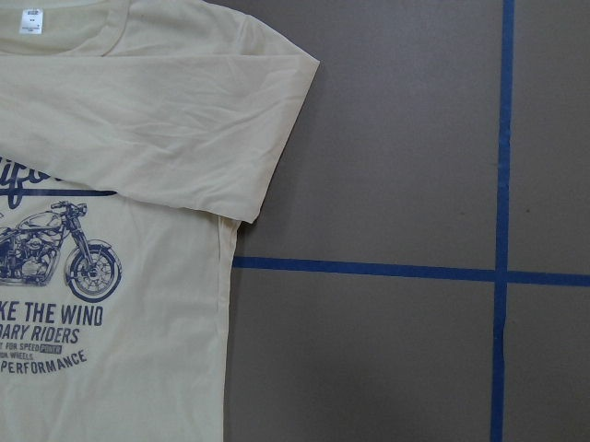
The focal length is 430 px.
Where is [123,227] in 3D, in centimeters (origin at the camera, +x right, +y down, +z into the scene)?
(-15.3, 0.7, 37.8)

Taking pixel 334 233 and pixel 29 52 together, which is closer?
pixel 334 233

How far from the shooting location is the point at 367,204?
0.37 metres

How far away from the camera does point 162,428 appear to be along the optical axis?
1.193ft

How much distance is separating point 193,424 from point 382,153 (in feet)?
0.93

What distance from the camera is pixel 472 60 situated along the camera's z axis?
376 mm

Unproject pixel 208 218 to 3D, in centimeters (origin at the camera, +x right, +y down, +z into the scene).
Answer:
(-7.7, -0.1, 37.3)

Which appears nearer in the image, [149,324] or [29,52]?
[149,324]

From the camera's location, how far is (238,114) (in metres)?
0.37

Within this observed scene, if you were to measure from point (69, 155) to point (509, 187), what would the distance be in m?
0.39

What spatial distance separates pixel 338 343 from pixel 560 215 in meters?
0.22

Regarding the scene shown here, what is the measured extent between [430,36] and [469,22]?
1.46 inches

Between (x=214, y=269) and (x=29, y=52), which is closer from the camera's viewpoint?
(x=214, y=269)

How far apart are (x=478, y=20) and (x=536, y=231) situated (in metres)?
0.19

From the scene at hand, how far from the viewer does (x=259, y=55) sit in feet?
1.23

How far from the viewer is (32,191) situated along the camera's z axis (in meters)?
0.39

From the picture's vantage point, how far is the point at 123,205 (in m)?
0.38

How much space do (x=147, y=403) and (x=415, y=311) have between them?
0.24 meters

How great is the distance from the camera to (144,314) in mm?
369

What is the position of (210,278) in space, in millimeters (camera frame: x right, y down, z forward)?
(-74, 51, 368)

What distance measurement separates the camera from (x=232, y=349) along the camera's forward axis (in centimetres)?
36.7
